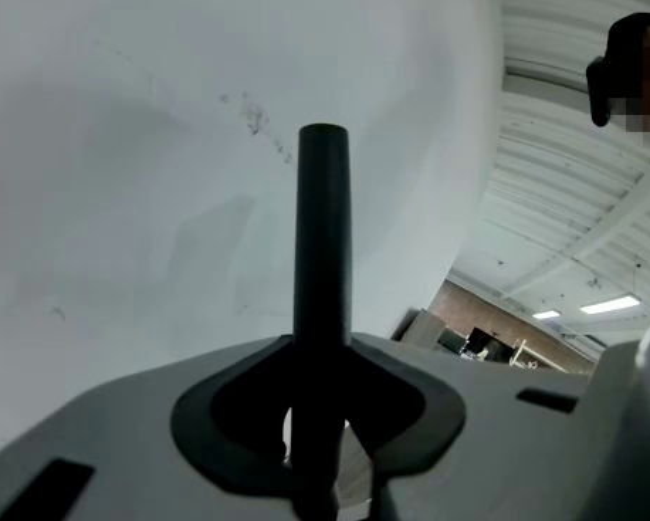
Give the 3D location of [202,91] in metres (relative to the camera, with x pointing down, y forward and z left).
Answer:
(-0.103, 0.096, 0.076)

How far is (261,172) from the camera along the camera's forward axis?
0.157 m

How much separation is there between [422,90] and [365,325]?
53.8 cm

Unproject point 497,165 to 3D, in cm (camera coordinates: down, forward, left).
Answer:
(-94.8, 177.7, -183.1)

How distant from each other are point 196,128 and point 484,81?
98.6 centimetres

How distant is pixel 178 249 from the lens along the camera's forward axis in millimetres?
136

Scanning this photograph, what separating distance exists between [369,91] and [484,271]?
18.994 ft

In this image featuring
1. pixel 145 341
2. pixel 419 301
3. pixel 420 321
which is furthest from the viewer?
pixel 419 301

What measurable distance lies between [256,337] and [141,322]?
13.5 centimetres

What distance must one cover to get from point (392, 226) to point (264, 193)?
0.948ft

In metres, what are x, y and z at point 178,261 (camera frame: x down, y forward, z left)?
(0.003, 0.140, 0.109)

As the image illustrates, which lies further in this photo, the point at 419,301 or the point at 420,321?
the point at 419,301

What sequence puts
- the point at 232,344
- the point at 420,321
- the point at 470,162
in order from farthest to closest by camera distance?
the point at 420,321, the point at 470,162, the point at 232,344

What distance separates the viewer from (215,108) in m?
0.107

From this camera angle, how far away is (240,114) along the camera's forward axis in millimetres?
121

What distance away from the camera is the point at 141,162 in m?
0.093

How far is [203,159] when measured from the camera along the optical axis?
0.120 metres

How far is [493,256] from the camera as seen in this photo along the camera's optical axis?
3614mm

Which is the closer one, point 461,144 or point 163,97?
point 163,97

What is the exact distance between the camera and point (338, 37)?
133 mm

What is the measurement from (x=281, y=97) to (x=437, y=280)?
1.598 m

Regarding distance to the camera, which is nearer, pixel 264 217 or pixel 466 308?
pixel 264 217

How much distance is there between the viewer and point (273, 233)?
0.642 ft
